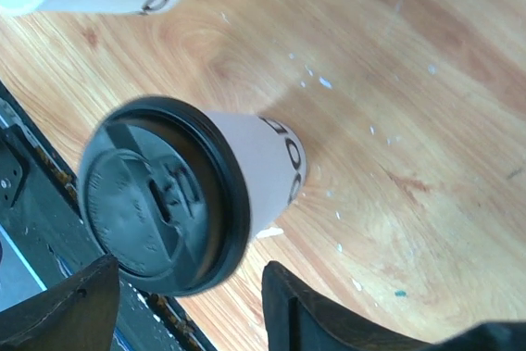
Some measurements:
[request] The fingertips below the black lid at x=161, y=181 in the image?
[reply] yes
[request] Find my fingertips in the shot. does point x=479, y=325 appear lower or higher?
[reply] lower
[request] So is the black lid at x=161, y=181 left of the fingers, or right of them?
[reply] left
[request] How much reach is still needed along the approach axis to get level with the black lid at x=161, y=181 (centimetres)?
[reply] 2.9 cm
